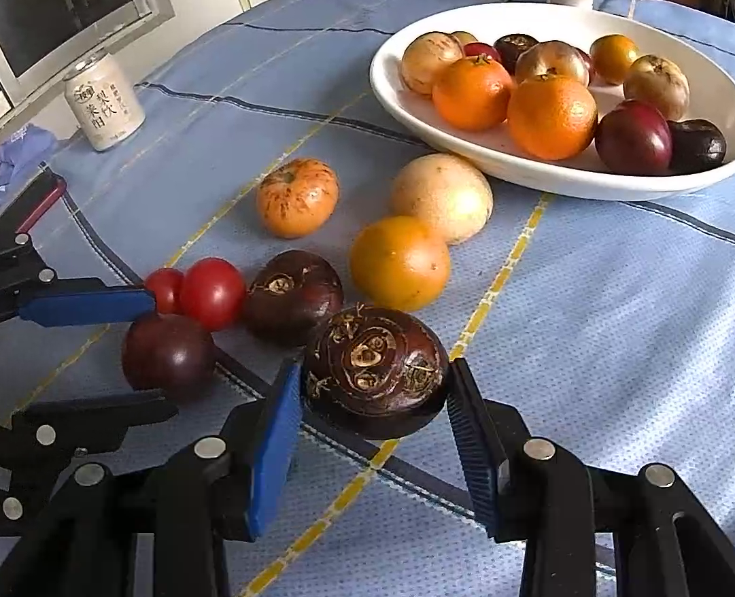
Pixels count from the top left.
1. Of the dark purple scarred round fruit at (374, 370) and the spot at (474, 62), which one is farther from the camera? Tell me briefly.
the spot at (474, 62)
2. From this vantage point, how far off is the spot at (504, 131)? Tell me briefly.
Estimated at 21.1 centimeters.
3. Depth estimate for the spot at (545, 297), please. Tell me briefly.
16.3 centimeters from the camera.
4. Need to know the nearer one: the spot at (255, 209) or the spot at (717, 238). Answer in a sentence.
The closer one is the spot at (717, 238).
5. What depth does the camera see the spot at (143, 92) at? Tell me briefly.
40.6 centimeters.
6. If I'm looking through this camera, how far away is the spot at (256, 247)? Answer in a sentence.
The camera is 21.2 centimeters from the spot at (256, 247).
